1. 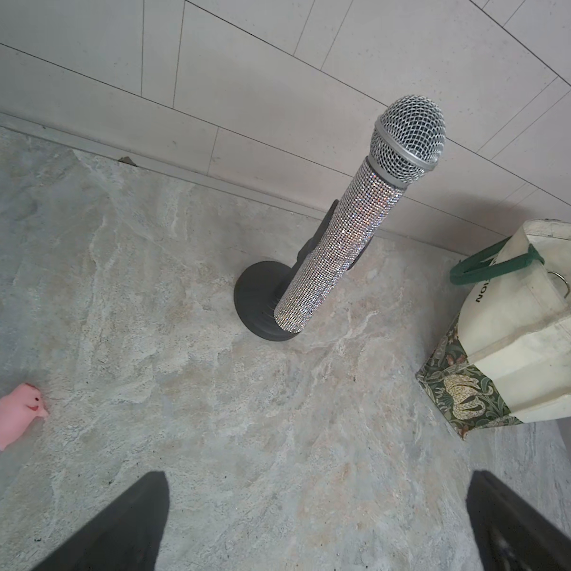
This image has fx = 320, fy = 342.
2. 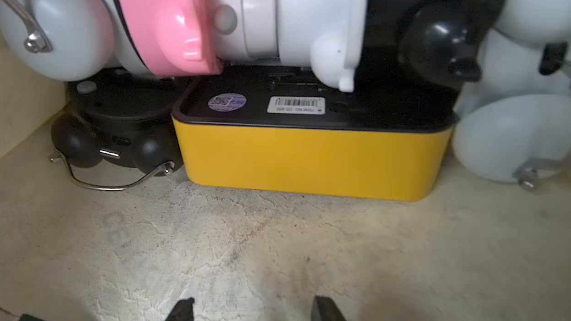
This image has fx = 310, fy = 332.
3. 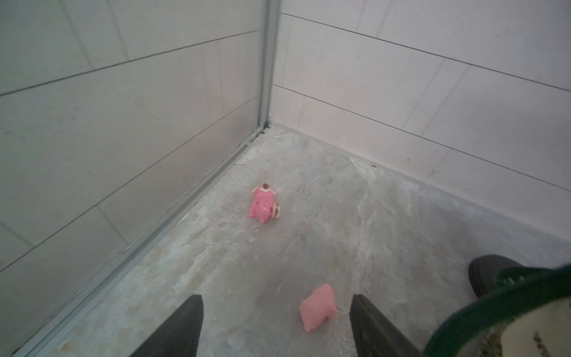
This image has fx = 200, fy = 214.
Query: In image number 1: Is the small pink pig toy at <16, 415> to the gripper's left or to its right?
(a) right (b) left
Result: b
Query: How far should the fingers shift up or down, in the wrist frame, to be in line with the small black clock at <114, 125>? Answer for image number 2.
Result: 1.8 centimeters up.
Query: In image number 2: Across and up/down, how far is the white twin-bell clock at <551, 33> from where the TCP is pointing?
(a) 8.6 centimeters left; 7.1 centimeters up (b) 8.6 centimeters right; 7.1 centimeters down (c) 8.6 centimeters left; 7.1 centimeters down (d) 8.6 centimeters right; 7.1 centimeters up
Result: d
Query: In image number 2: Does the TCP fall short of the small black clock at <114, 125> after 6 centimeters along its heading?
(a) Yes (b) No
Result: a
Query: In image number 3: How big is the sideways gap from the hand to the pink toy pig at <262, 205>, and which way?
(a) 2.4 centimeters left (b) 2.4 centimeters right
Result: a
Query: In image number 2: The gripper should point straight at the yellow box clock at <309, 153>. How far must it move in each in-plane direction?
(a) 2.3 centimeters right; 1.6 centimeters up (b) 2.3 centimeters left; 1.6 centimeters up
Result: a
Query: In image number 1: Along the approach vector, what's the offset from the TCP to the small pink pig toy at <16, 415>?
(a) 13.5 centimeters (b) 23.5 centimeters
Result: a
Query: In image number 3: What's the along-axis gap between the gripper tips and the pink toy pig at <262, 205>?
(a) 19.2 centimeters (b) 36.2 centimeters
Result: a
